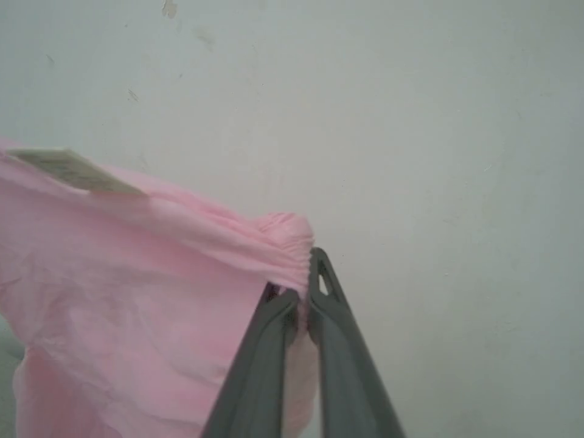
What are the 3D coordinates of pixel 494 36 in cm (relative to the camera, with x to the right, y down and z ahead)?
(18.1, -16.3, 25.3)

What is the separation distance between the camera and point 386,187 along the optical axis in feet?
0.931

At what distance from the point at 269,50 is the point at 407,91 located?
0.430 feet

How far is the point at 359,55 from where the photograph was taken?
0.851 ft

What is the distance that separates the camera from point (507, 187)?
254 millimetres

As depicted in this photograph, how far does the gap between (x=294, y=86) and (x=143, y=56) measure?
0.170 metres

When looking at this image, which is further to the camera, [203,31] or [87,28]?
[87,28]

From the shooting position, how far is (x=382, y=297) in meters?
0.329

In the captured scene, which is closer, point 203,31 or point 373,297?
point 203,31

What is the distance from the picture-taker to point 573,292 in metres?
0.271

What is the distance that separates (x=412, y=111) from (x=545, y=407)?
1.238 ft

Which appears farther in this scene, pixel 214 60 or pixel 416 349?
pixel 416 349

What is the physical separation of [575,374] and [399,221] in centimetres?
26.4

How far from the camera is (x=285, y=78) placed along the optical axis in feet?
0.921

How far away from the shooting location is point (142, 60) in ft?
1.046

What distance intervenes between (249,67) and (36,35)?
27.3 cm

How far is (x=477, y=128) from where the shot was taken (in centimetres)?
24.8

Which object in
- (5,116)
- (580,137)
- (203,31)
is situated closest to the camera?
(580,137)

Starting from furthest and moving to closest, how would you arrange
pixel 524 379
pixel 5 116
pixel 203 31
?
1. pixel 5 116
2. pixel 524 379
3. pixel 203 31

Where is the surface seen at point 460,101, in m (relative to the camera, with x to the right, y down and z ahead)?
(0.149, -0.104, 0.257)

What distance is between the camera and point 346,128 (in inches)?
10.87

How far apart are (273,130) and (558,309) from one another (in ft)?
1.104

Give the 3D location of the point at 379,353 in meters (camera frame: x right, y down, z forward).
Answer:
(0.106, 0.165, 0.360)
